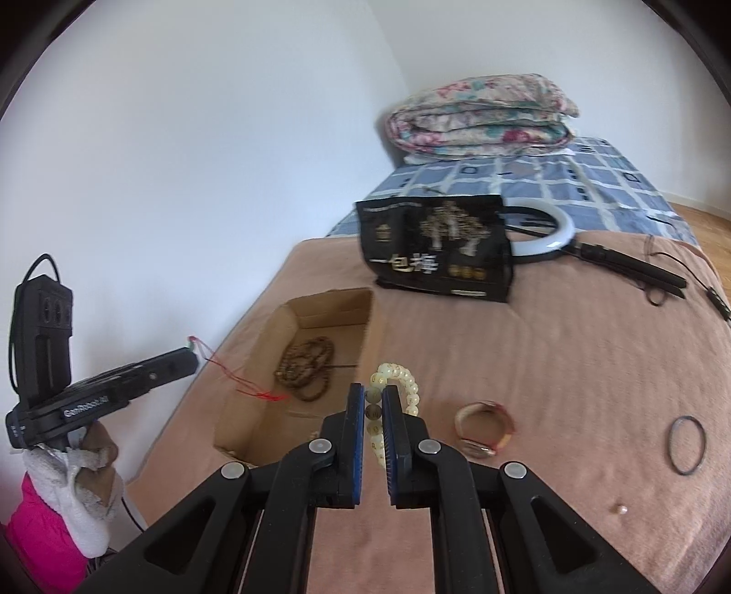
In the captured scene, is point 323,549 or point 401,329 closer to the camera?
point 323,549

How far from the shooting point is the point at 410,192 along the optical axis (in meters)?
0.814

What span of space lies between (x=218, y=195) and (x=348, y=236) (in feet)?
1.151

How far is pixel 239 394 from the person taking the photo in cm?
33.9

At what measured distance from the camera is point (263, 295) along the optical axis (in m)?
0.612

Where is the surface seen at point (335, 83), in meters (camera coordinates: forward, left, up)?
(0.716, 0.111, 0.808)

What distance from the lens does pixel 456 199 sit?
1.048 feet

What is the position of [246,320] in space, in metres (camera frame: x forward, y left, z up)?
(0.565, 0.260, -0.006)

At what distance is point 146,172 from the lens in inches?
13.84

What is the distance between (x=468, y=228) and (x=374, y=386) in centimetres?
28.5

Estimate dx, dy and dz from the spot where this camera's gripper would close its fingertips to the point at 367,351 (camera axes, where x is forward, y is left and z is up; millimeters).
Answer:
(191, 1, -2)

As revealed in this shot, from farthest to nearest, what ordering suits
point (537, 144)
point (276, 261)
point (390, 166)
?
point (390, 166)
point (537, 144)
point (276, 261)

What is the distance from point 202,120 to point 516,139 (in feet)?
3.219

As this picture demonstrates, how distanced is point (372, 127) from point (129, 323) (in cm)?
103.0

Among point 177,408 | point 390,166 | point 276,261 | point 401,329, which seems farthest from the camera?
point 390,166

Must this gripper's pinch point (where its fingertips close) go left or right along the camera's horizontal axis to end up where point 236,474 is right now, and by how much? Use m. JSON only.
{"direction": "left", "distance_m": 0.037}

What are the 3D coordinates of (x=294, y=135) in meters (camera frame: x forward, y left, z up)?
(0.638, 0.200, 0.499)

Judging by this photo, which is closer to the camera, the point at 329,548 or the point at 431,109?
the point at 329,548

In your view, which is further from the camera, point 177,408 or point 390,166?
point 390,166

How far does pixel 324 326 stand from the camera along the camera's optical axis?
45.2cm

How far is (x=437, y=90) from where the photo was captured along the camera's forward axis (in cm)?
75.5

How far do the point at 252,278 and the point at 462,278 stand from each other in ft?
1.521

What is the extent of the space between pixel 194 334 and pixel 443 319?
47.7 cm

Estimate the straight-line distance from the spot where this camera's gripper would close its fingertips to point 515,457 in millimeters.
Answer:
194

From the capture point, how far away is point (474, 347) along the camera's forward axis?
1.084 ft

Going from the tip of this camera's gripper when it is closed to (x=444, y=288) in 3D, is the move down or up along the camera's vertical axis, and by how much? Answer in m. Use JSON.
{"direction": "up", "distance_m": 0.079}

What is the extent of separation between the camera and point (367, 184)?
36.93 inches
